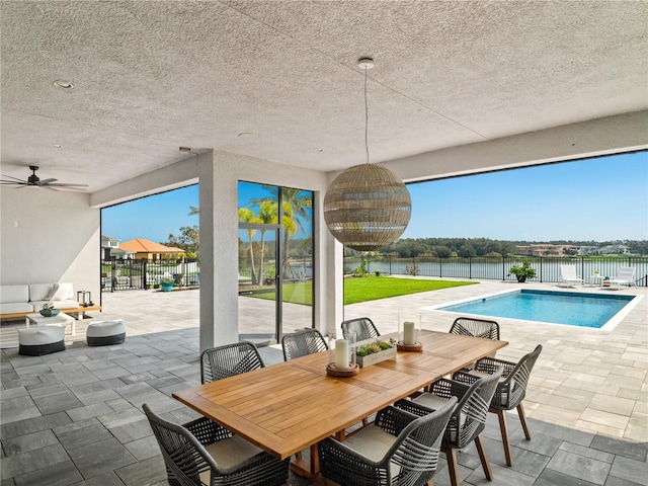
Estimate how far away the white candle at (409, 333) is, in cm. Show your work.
Opposite edges: (409, 321), (409, 345)
True size ≈ 19.7 cm
Apparent size = 345 - 321 = 24 px
Focal length ≈ 390 px
Depth = focal length · true size / apparent size = 390 · 19.7 / 24 = 320.1 cm
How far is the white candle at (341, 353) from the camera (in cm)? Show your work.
Opposite edges: (342, 338), (342, 368)
True size ≈ 19.4 cm
Apparent size = 368 - 338 = 30 px
Depth = focal length · true size / apparent size = 390 · 19.4 / 30 = 252.2 cm
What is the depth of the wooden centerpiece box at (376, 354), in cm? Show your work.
Opposite edges: (356, 358), (396, 347)
True size ≈ 29.6 cm
Apparent size = √((396 - 356)² + (358 - 347)²) = 41 px
Depth = focal length · true size / apparent size = 390 · 29.6 / 41 = 281.6 cm
